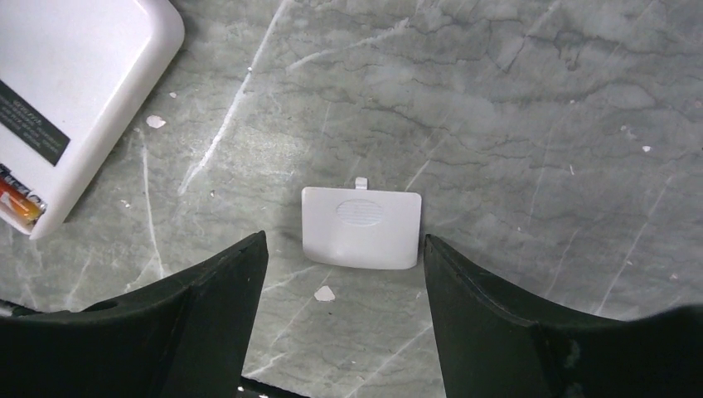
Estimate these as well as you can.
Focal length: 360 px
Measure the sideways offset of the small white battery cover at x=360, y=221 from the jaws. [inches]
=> Right by 0.3 in
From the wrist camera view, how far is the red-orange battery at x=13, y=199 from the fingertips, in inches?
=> 6.0 in
